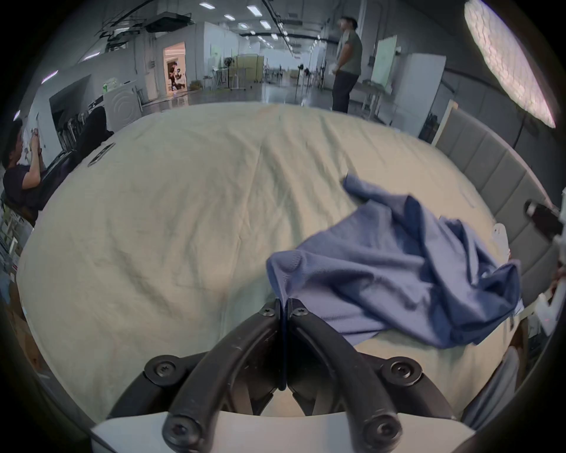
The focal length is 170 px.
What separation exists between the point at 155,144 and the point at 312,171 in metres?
0.457

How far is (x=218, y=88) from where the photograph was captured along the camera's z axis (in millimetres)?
3964

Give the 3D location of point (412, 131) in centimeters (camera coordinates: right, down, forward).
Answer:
(208.9, -155.0, 188.6)

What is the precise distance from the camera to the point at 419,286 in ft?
0.538

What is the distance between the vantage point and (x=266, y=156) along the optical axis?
32.6 cm

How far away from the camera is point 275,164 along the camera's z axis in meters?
0.310

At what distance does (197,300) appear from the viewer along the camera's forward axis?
0.151m

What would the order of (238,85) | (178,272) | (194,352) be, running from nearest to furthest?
(194,352) → (178,272) → (238,85)

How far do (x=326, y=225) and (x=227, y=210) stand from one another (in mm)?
140

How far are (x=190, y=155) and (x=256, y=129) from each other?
206 millimetres

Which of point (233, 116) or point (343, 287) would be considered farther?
point (233, 116)

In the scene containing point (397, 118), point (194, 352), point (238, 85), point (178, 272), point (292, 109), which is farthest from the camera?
point (238, 85)

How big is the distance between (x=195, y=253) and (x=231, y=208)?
0.082 meters

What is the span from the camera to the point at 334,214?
0.244m

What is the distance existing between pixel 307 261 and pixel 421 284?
0.548 ft

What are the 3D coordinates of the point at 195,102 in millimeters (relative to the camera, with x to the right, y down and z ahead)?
(-2116, -3004, 2932)

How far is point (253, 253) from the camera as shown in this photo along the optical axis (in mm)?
192

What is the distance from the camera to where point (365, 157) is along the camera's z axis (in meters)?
0.391

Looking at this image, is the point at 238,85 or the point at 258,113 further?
the point at 238,85

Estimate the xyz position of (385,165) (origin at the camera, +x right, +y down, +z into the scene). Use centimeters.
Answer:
(28.2, -17.2, 38.7)

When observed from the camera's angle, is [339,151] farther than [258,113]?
No

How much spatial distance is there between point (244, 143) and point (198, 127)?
221 mm

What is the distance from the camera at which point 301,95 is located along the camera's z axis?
359.8 centimetres
